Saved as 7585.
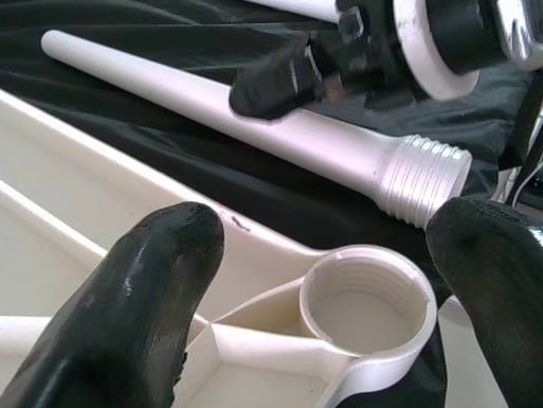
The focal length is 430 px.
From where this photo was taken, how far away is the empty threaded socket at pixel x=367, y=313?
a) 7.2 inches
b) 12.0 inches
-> a
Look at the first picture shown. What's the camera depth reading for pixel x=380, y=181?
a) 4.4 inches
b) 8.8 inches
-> b
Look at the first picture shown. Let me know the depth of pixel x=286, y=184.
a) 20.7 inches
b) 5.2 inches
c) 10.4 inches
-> c
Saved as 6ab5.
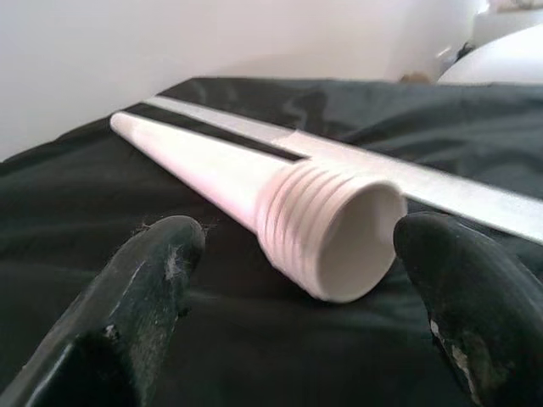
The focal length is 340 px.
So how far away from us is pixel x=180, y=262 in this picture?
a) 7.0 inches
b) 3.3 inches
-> b
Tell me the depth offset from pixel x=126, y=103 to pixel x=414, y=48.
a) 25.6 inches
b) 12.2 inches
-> b
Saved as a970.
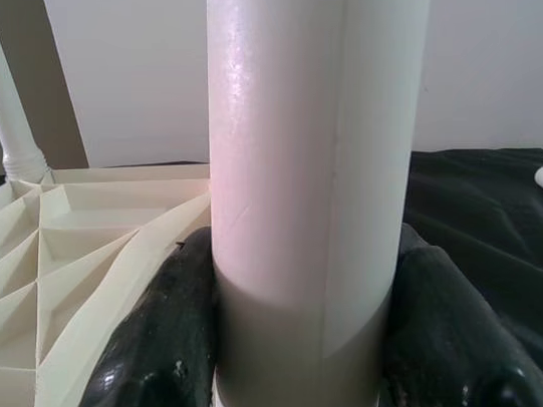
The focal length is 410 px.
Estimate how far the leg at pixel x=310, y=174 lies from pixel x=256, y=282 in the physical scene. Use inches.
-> 0.8 inches
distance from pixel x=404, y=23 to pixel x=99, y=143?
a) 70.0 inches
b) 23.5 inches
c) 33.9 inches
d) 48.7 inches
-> b
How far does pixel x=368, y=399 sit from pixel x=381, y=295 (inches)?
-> 0.9 inches
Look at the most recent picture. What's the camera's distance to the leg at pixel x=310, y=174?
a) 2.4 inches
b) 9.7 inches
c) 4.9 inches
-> a
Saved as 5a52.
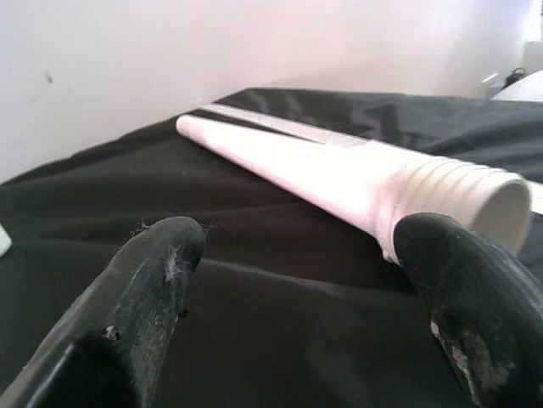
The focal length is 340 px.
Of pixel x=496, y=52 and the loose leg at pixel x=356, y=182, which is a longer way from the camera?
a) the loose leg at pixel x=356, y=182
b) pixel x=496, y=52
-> b
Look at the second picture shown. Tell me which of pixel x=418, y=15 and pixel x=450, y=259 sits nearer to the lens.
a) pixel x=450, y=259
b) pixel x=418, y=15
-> a
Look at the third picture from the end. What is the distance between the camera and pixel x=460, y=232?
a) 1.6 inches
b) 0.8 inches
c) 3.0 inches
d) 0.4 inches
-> c
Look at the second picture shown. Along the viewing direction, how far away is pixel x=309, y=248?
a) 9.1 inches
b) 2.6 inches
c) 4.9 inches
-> c
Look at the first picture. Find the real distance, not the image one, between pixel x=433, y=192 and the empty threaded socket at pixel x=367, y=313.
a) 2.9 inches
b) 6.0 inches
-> a
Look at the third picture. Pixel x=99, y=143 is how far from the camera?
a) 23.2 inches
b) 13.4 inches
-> a
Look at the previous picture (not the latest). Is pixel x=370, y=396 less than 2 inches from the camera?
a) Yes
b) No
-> b
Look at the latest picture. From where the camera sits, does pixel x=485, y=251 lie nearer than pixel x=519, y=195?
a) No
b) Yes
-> b
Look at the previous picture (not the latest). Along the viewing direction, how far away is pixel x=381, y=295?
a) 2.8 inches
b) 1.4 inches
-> a
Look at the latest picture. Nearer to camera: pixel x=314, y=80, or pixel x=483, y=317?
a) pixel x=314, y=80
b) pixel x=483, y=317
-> b
